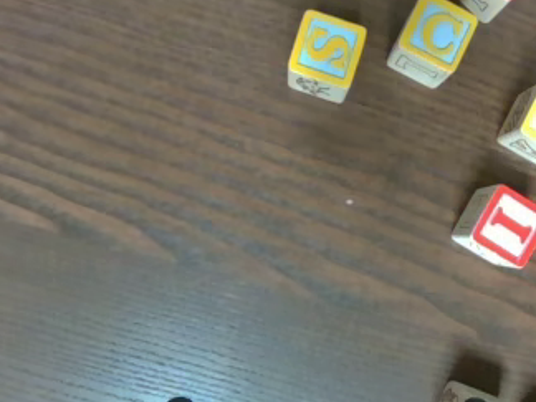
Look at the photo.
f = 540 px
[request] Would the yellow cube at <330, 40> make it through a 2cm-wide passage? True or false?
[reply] False.
